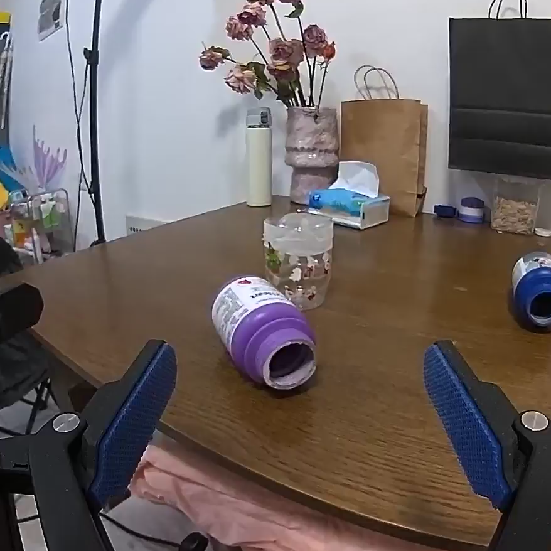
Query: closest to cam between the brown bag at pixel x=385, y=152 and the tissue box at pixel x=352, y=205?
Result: the tissue box
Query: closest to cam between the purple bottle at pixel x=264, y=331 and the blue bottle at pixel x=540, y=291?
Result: the purple bottle
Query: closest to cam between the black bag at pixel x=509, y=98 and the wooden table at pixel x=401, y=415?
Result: the wooden table
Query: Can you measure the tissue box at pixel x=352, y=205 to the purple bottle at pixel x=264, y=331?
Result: Approximately 49.1cm.
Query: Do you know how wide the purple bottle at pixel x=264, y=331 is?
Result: Just about 6.0cm.
